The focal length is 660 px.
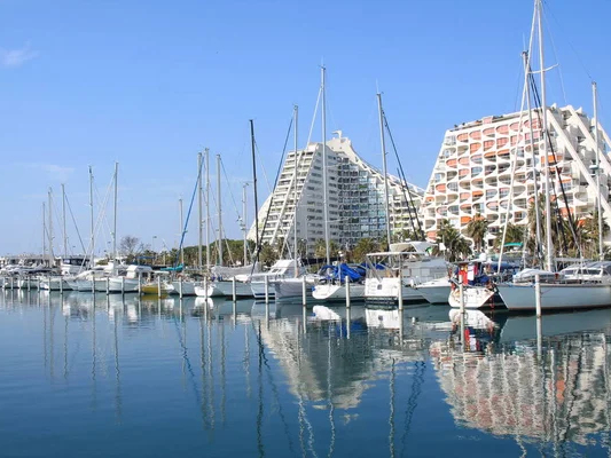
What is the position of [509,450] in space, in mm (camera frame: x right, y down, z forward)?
(3540, 3849, 11390)

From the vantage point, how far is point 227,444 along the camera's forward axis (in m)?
12.3

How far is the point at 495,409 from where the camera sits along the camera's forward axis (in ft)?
46.7

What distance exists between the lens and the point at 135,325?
35366mm

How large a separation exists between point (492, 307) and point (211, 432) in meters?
27.4

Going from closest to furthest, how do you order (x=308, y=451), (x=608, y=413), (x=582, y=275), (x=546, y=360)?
1. (x=308, y=451)
2. (x=608, y=413)
3. (x=546, y=360)
4. (x=582, y=275)

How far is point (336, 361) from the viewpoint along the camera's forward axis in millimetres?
21504

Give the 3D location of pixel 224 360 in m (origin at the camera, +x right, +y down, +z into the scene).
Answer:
(-2.75, 4.44, 22.16)

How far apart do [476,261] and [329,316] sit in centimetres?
986

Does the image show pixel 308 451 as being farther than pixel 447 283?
No

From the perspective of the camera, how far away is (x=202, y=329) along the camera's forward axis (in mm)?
32509

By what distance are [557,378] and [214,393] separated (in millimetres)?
9085

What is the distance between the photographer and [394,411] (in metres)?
14.4

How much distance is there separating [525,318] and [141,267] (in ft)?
155

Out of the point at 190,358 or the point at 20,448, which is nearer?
the point at 20,448

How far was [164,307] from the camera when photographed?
4886cm

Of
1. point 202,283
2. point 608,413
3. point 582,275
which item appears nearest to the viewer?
point 608,413

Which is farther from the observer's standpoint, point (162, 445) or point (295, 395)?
point (295, 395)

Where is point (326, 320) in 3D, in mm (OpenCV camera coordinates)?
(1141, 5046, 36286)

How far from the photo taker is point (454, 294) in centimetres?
3766

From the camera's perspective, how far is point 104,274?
73.7 meters

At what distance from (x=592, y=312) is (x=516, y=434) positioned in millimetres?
26875

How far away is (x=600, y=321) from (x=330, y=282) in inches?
833
